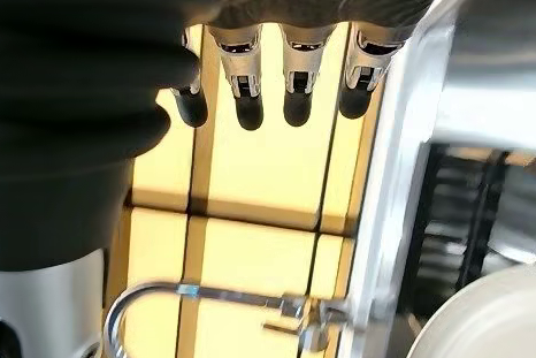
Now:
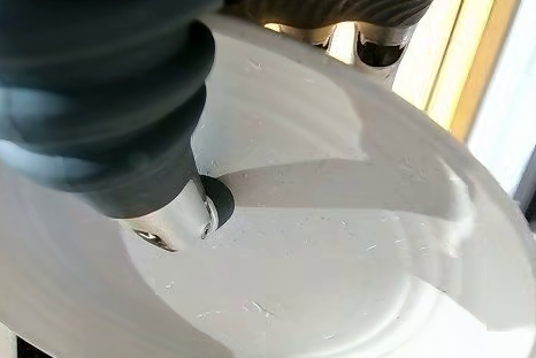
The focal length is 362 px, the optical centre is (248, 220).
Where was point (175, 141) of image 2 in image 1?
on the gripper
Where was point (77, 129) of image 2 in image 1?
on the gripper
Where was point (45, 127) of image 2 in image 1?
on the gripper
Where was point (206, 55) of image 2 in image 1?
on the gripper
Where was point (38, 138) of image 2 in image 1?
on the gripper
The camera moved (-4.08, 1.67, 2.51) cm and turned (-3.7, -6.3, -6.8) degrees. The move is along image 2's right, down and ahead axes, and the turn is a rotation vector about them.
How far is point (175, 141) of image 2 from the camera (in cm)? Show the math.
Same point in image 1: it moves with the camera, so can't triangulate
Depth ~ 7.5 cm
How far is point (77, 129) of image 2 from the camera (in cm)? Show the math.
Same point in image 1: it moves with the camera, so can't triangulate
Depth ~ 6.0 cm
